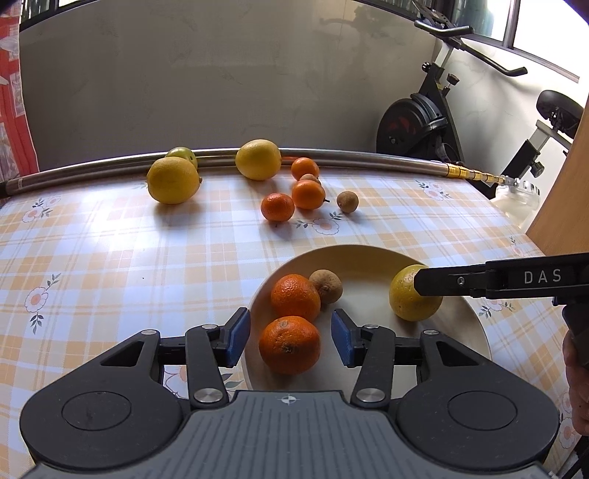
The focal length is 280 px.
If you cut the picture in two and binned the half with the part of the cream plate located at 475,324, which half, left or right, did you bin? right
To group a napkin with the cream plate located at 475,324, which side of the photo, left or right, should it be placed on? right
